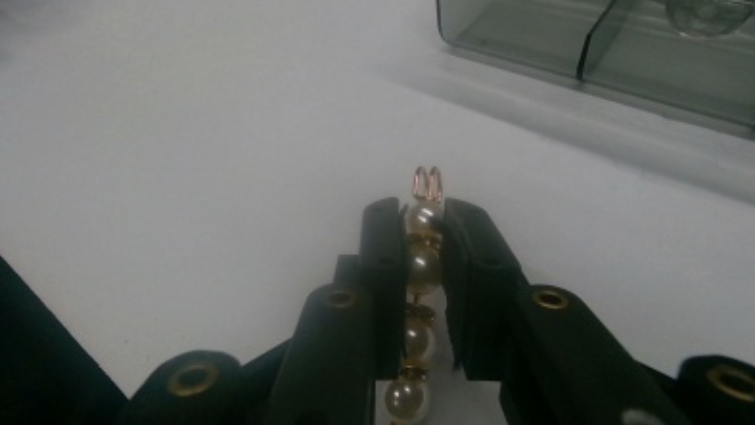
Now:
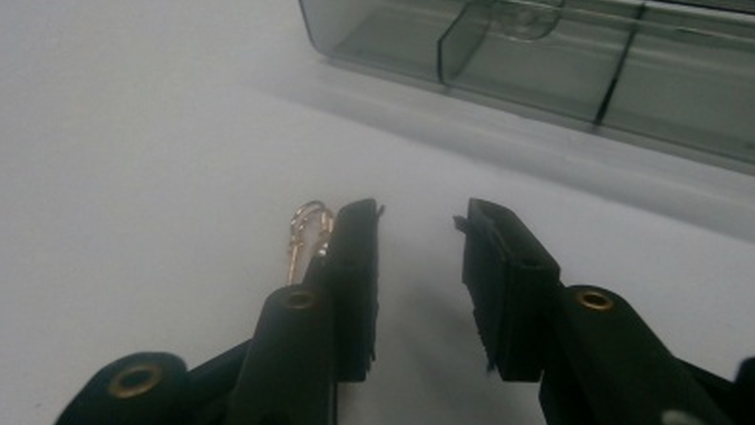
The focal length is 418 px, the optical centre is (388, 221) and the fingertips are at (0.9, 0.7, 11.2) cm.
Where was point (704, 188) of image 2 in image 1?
out of view
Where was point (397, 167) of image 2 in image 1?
[529, 164]
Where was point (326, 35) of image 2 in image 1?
[454, 22]
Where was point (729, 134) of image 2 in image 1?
out of view
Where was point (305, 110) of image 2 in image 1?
[429, 99]
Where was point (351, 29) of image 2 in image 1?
[474, 18]
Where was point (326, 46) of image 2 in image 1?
[451, 34]
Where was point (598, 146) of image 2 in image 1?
out of view
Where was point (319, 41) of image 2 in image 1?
[445, 28]
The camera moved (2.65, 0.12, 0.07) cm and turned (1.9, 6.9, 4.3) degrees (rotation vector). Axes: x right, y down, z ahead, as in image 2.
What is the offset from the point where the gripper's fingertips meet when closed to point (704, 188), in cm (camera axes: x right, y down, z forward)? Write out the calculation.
Same point in image 1: out of view, so can't triangulate
Estimated depth ≈ 13.2 cm
Right of the camera = (x - centre x) * depth / focal length = (704 - 388) * 13.2 / 418 = 10.0 cm
Down from the camera = (y - centre y) * depth / focal length = (188 - 221) * 13.2 / 418 = -1.0 cm
From the fingertips = (right, down, depth) - fingertips = (10.0, -1.0, 13.2) - (0.9, 0.7, 11.2) = (9.1, -1.7, 2.0) cm
Between the fingers? no
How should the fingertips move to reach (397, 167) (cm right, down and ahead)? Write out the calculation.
Same point in image 1: (529, 164)
Lens distortion: small
Without the rotation = (529, 164) rotated by (-1.9, -6.9, -4.3) degrees = (471, 171)
Shift in x = 471 - 397 = 74 px
Pixels from centre = 471 - 388 = 83 px
Depth = (focal length * move right - pixels from centre * move ahead) / shift = (418 * 2.65 - 83 * 0.07) / 74 = (1107.7 - 5.81) / 74 = 1101.89 / 74 = 14.9 cm
Right of the camera = (x - centre x) * depth / focal length = (397 - 388) * 14.9 / 418 = 0.3 cm
Down from the camera = (y - centre y) * depth / focal length = (167 - 221) * 14.9 / 418 = -1.9 cm
From the fingertips = (right, down, depth) - fingertips = (0.3, -1.9, 14.9) - (0.9, 0.7, 11.2) = (-0.6, -2.6, 3.7) cm
Between the fingers? no
